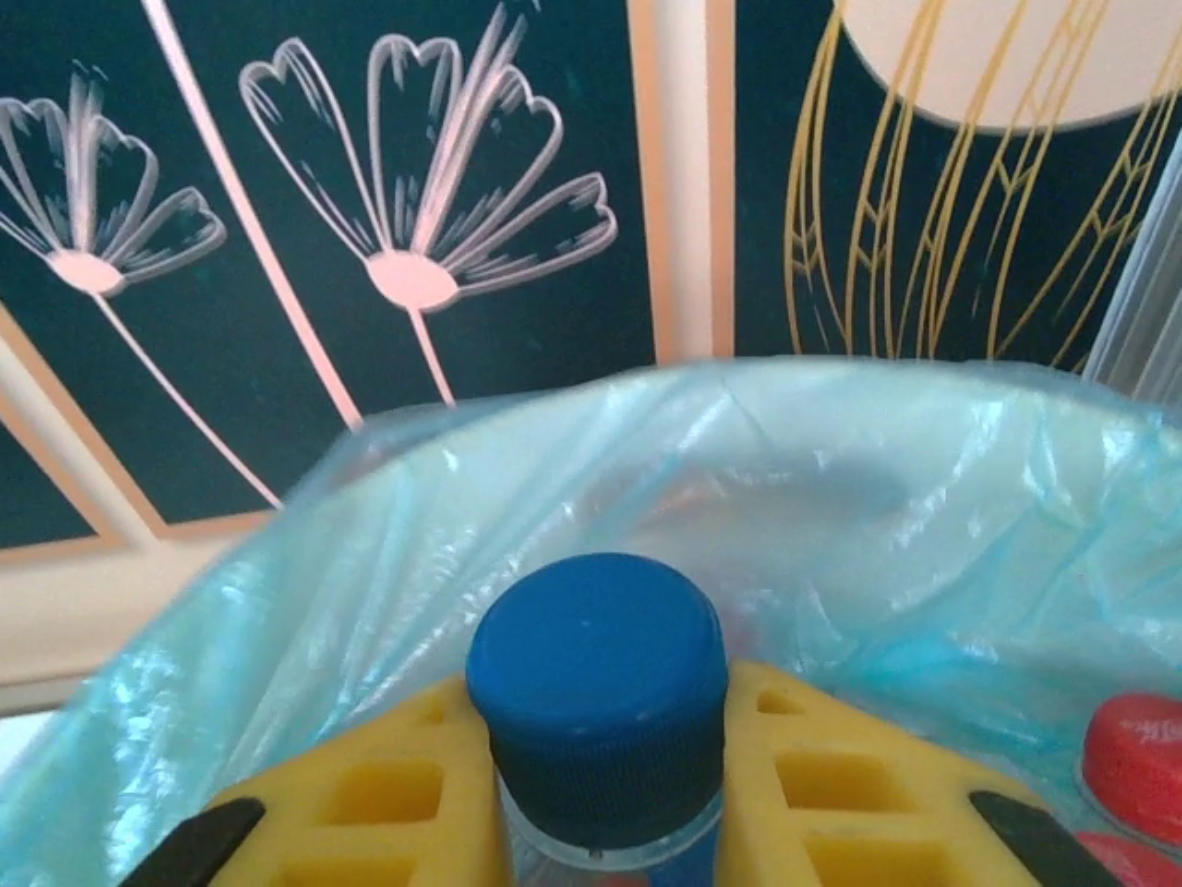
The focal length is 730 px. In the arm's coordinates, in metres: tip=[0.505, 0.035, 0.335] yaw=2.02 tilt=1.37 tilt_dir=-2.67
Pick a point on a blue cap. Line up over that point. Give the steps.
Blue cap: at (597, 660)
Where the gripper would land: (606, 720)
Error right in the picture ≈ 0.001 m
Error up in the picture ≈ -0.006 m, ignoring height (the point only appears above the landing spot because of the viewpoint)
Picture right, in the arm's axes = (cos(yaw), sin(yaw)) = (cos(2.02), sin(2.02)) = (-0.434, 0.901)
Picture up, in the arm's axes = (-sin(yaw), cos(yaw)) = (-0.901, -0.434)
Move = error right * picture right + error up * picture up = 0.001 * (-0.434, 0.901) + (-0.006) * (-0.901, -0.434) = (0.005, 0.004) m
Goal = tip + move = (0.505, 0.035) + (0.005, 0.004) = (0.510, 0.039) m
Length of the move = sqrt(0.005^2 + 0.004^2) = 0.006 m
Lined up before moving (within 0.02 m)? 0.006 < 0.02, so yes
